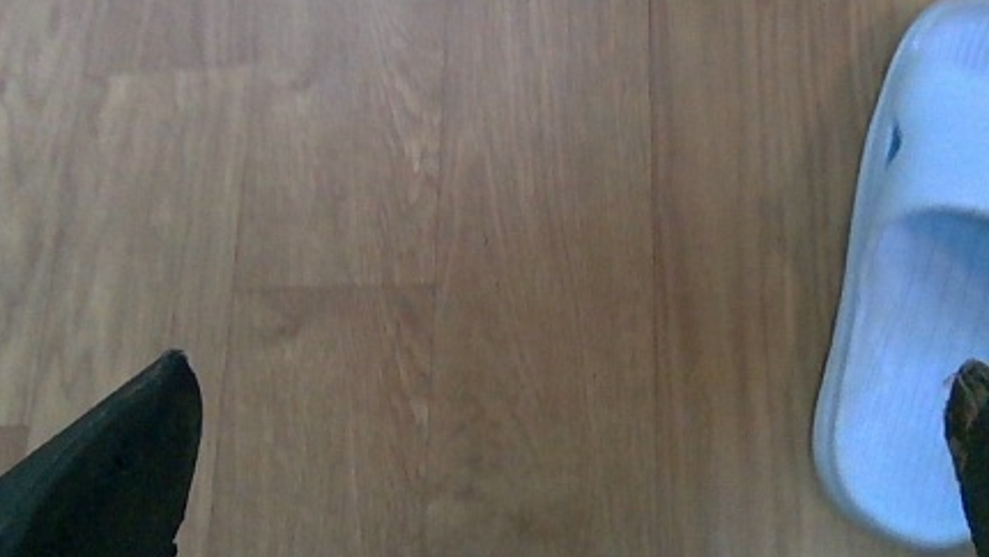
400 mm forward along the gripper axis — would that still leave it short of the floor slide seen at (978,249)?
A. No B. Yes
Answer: A. No
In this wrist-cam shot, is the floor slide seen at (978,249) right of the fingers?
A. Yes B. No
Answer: A. Yes
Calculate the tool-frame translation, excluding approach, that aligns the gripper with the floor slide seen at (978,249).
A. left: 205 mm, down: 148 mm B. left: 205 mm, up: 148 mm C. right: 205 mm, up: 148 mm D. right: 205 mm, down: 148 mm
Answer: D. right: 205 mm, down: 148 mm
